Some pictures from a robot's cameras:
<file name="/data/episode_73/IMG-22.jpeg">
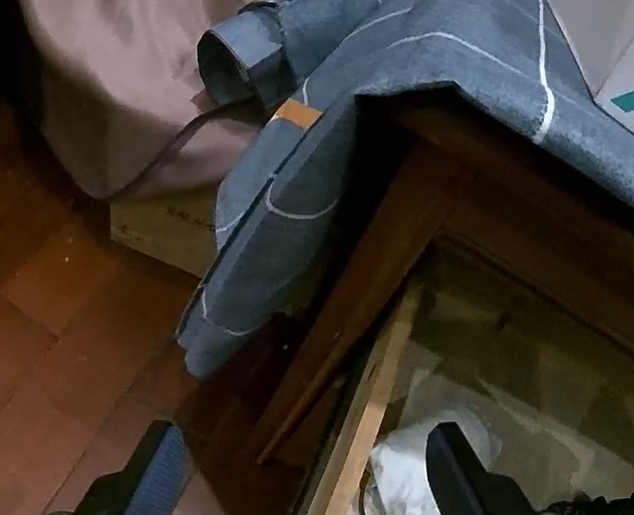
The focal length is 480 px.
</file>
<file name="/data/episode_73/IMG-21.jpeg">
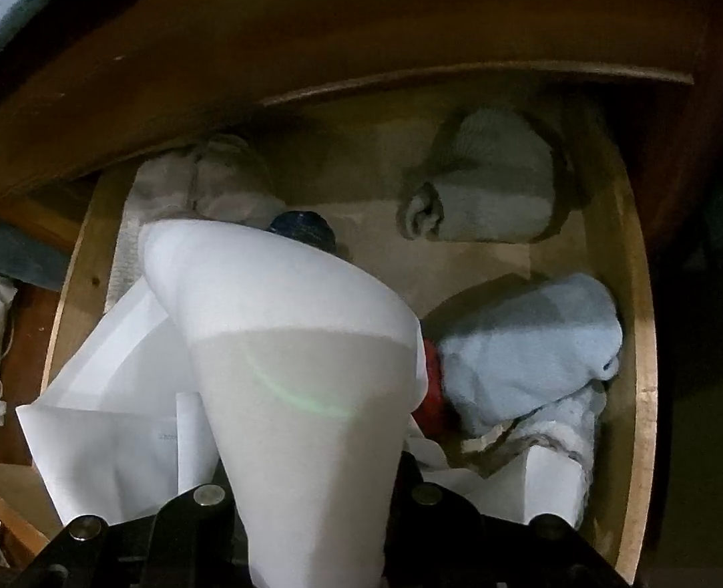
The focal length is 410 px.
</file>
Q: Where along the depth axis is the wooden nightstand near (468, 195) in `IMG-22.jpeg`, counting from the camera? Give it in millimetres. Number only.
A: 198
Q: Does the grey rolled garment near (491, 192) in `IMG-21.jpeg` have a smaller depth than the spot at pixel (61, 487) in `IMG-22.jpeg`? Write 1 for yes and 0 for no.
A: 1
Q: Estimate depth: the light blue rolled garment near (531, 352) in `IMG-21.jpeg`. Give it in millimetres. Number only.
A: 163
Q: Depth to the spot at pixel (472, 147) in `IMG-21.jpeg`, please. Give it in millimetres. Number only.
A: 224
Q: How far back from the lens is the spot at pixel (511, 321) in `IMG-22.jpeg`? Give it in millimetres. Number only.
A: 383
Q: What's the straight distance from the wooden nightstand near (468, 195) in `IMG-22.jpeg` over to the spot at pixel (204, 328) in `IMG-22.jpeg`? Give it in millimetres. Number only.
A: 196
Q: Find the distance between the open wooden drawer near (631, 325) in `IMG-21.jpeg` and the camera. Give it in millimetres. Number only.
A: 142
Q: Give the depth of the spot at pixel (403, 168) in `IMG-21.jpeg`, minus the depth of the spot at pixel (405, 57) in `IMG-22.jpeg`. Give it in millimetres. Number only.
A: 135
